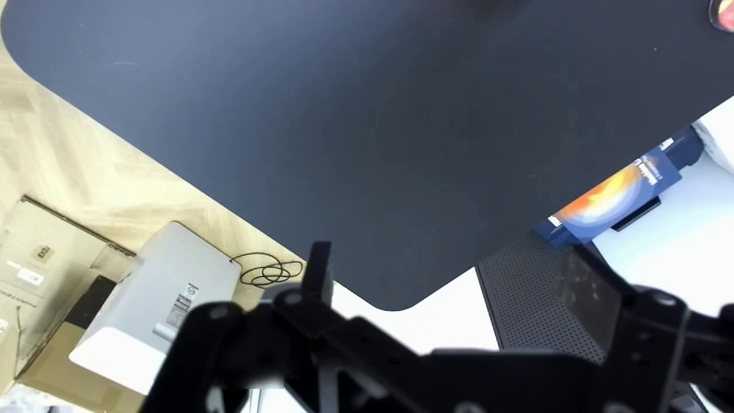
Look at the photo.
Of the surface at (x=467, y=388) and the surface at (x=123, y=388), the more remote from the camera is the surface at (x=123, y=388).
The Euclidean distance from the surface at (x=545, y=389) to the surface at (x=123, y=388) measures one thousand eight hundred forty-five millimetres.
From the camera's viewpoint, the farther of the surface at (x=500, y=310) and the surface at (x=609, y=224) is the surface at (x=500, y=310).
The surface at (x=545, y=389) sits eighty-five millimetres from the camera.
In this image, the depth of the surface at (x=612, y=124) is roughly five hundred fifty-seven millimetres.
The distance from the camera to the surface at (x=46, y=26) is four hundred eighty-five millimetres.
